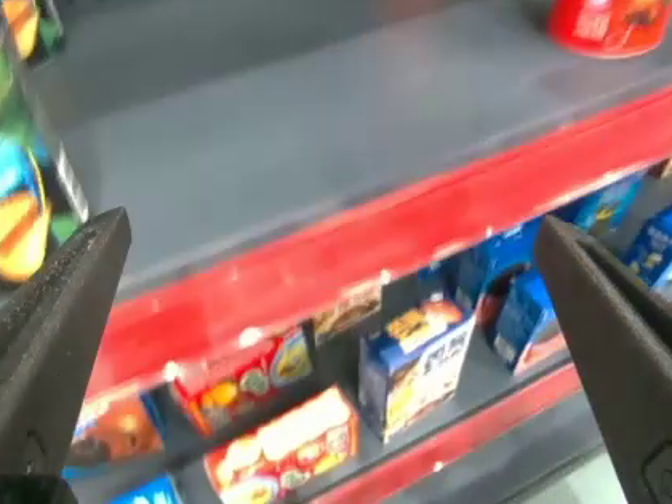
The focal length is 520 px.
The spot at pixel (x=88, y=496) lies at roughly 0.53 m from the camera.
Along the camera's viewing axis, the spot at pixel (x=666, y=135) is 0.32 m out.
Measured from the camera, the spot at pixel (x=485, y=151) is 0.27 m away.
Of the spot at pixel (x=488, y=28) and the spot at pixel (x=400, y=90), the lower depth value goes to the spot at pixel (x=400, y=90).
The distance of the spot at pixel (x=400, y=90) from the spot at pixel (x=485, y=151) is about 0.07 m.
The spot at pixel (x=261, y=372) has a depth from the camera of 0.56 m.
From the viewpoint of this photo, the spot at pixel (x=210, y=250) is 0.23 m away.
